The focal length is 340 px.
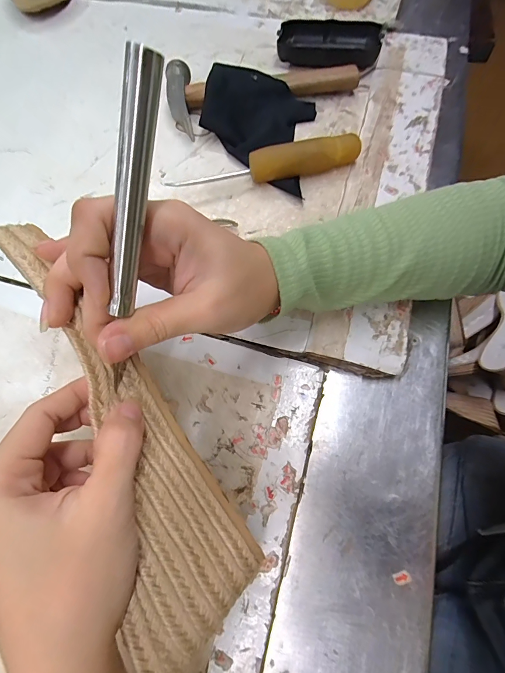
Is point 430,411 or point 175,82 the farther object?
point 175,82

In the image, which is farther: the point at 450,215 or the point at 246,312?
the point at 450,215

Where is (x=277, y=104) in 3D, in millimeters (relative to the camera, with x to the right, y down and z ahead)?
(26, -240, 354)

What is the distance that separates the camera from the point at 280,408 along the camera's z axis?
0.808 feet

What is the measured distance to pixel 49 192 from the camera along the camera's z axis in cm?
33.4

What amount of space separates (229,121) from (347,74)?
0.133 meters

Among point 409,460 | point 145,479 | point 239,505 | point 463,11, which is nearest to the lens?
point 145,479

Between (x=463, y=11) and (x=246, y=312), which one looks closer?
(x=246, y=312)

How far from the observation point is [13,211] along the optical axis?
12.77 inches

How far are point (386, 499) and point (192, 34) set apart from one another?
0.549 m

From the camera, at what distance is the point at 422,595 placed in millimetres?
211

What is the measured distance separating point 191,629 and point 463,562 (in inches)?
12.10

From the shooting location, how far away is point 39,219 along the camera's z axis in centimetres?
32.1

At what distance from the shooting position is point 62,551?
133 millimetres

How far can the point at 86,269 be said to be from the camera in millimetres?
142

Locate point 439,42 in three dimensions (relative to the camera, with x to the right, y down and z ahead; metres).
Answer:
(0.219, -0.346, 0.403)

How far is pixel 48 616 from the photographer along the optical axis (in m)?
0.125

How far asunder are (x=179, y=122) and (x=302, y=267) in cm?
27.3

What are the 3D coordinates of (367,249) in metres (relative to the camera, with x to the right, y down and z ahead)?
(0.072, -0.054, 0.214)

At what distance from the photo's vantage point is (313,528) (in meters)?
0.226

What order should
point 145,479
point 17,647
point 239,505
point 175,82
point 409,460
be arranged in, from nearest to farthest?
point 17,647
point 145,479
point 239,505
point 409,460
point 175,82

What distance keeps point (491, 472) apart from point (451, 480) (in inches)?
1.51

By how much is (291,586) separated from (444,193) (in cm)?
27.7
